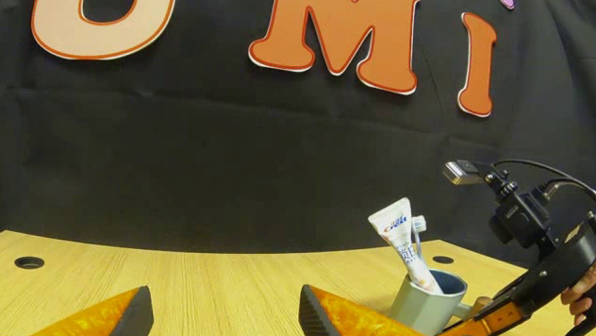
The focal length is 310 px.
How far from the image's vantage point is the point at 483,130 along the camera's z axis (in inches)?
28.60

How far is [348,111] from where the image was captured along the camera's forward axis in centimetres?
57.6

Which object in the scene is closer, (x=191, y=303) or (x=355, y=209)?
(x=191, y=303)

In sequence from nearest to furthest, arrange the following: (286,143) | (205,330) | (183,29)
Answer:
(205,330) < (183,29) < (286,143)

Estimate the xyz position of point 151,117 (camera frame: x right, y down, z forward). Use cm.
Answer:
(-23.5, -9.5, 44.1)

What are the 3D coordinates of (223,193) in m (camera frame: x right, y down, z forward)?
(-0.134, 0.054, 0.531)

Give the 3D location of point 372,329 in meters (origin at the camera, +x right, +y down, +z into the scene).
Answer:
(0.033, 0.070, 0.100)

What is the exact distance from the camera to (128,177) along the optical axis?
456 mm

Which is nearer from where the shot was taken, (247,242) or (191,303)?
(191,303)

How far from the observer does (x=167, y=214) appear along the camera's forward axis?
50.3cm

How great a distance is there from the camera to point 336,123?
1.883 feet

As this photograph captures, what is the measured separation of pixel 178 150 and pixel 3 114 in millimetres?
343

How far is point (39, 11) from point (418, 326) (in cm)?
78.6

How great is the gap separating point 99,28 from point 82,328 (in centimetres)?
49.3

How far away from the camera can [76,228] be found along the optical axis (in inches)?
17.61

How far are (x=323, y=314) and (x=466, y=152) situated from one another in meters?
0.77

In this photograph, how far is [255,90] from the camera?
1.615ft

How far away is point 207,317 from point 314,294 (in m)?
0.31

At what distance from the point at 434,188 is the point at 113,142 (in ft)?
2.39

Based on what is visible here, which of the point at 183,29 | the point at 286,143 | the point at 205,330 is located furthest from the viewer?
the point at 286,143

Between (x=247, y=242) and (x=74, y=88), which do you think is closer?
(x=74, y=88)

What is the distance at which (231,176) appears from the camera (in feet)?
1.73

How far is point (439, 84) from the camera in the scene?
2.116ft
